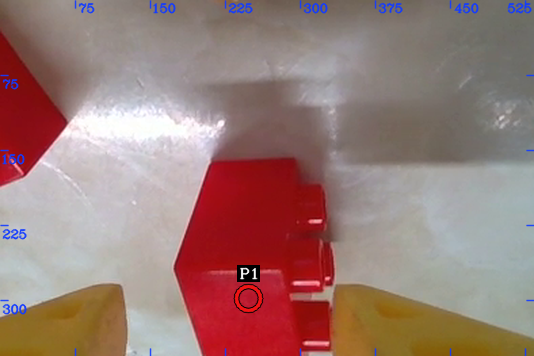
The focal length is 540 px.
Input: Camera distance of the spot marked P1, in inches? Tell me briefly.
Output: From the viewpoint of this photo, the spot marked P1 is 4 inches away.
